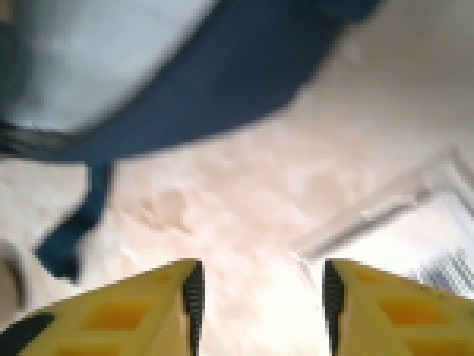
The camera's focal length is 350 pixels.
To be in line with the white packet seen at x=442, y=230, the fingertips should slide 7.1cm right.
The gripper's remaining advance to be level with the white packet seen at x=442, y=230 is 4.2cm.
